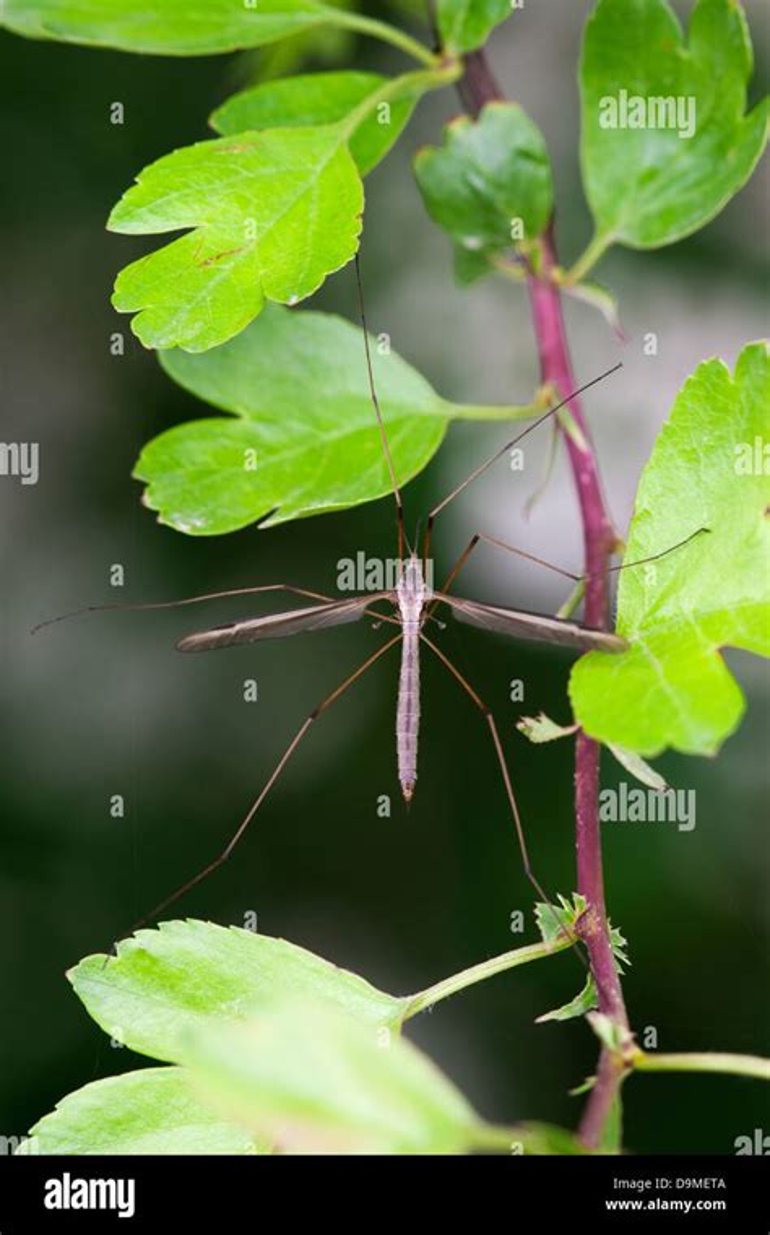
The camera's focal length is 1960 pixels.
Please compare the spot at pixel (324,252) and the crane fly and say which is nearer to the camera.
=> the spot at pixel (324,252)
What is the Euclidean distance between the crane fly @ (406,634) and the hawthorn leaf @ (293,426)?
=> approx. 2.1 cm
How long would a straight line from the spot at pixel (645,634) to the spot at pixel (324,252) be?
=> approx. 3.4 cm
Distance of the hawthorn leaf @ (293,426) from the lens?
=> approx. 14.6 cm
Distance of the spot at pixel (307,218) from the lens?
=> approx. 13.5 cm
How far is the spot at pixel (645,634) from where the picture was taken?
=> approx. 12.9 cm
Give me the depth of the spot at pixel (288,413).
=> approx. 14.7 cm
